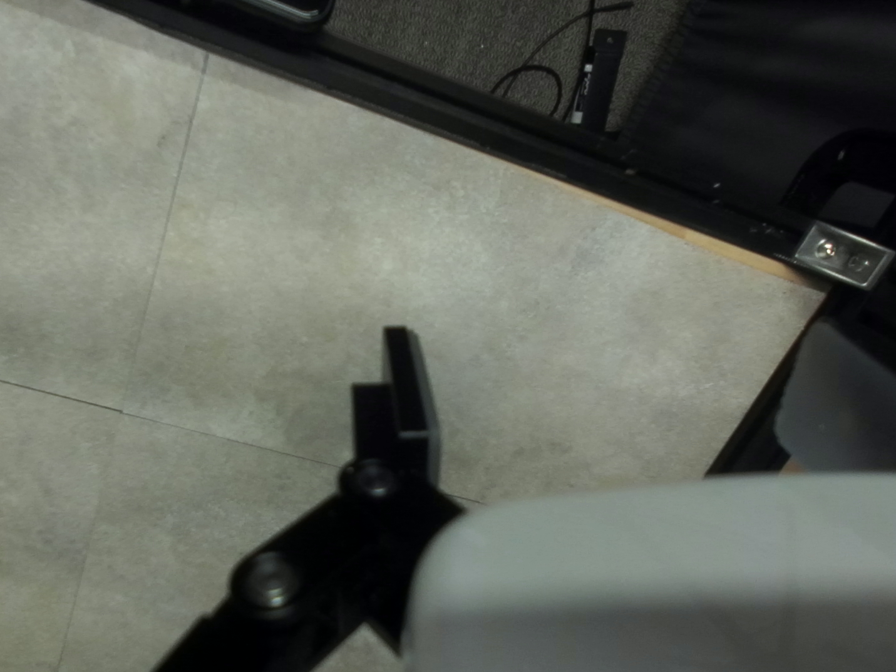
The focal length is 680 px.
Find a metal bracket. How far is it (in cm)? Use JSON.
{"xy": [836, 252], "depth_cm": 30.4}
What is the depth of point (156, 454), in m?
0.332
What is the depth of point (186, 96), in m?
0.263
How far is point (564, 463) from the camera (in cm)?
35.1
